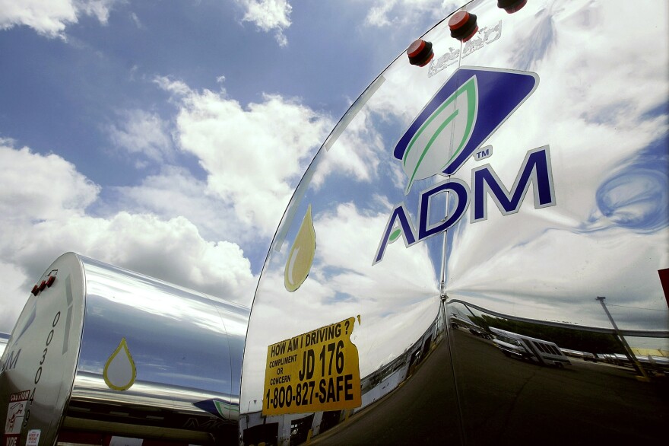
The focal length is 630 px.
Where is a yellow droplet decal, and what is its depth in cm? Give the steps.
Position in the image: (301, 254)
Edges: (291, 291), (310, 205)
Size in the image = sqrt((310 - 291)^2 + (291 - 205)^2) = 88 px
Physical size ≈ 33.0 cm
Distance from the camera = focal length * physical size / size in the image = 630 * 33.0 / 88 = 236.2 cm
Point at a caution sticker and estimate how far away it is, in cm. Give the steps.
Position in the image: (313, 372)
Edges: (263, 400), (356, 348)
Size in the image = sqrt((356 - 263)^2 + (400 - 348)^2) = 107 px
Physical size ≈ 34.5 cm
Distance from the camera = focal length * physical size / size in the image = 630 * 34.5 / 107 = 203.1 cm
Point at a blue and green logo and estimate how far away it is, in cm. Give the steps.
Position in the image: (460, 119)
Edges: (404, 168), (530, 72)
Size in the image = sqrt((530 - 404)^2 + (168 - 72)^2) = 158 px
Physical size ≈ 42.9 cm
Distance from the camera = focal length * physical size / size in the image = 630 * 42.9 / 158 = 171.1 cm
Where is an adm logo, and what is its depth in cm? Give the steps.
Position in the image: (458, 144)
Edges: (375, 262), (518, 72)
Size in the image = sqrt((518 - 375)^2 + (262 - 72)^2) = 238 px
Physical size ≈ 63.3 cm
Distance from the camera = focal length * physical size / size in the image = 630 * 63.3 / 238 = 167.6 cm
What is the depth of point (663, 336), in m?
1.25
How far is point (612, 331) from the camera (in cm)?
129.4
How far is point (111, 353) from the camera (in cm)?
289.5
